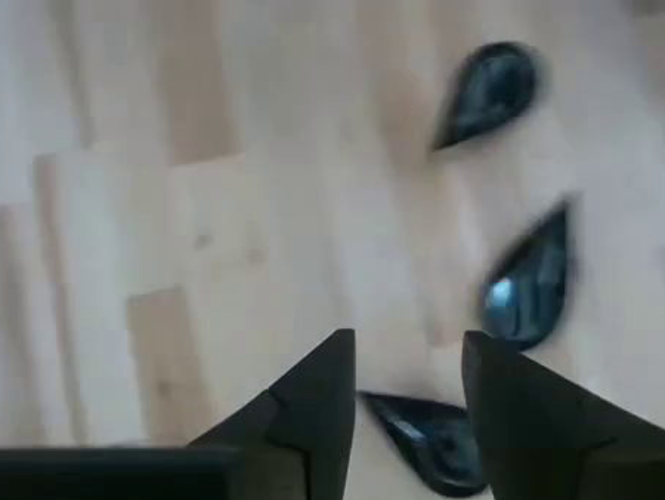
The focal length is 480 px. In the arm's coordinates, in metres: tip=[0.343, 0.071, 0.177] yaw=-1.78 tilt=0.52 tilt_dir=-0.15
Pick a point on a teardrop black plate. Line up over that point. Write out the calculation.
Teardrop black plate: pixel (492, 93)
Where the gripper would land: (391, 348)
Gap right in the image ≈ 0.062 m
Gap up in the image ≈ 0.151 m
Image right, in the arm's axes = (cos(yaw), sin(yaw)) = (cos(-1.78), sin(-1.78)) = (-0.208, -0.978)
Image up, in the arm's axes = (-sin(yaw), cos(yaw)) = (0.978, -0.208)
Move = gap right × image right + gap up × image up = 0.062 × (-0.208, -0.978) + 0.151 × (0.978, -0.208) = (0.135, -0.092) m
New position = tip + move = (0.343, 0.071) + (0.135, -0.092) = (0.478, -0.021) m
Length of the move = √(0.135² + (-0.092)²) = 0.163 m
Lined up to begin with (within 0.02 m)? 0.163 ≥ 0.02, so no
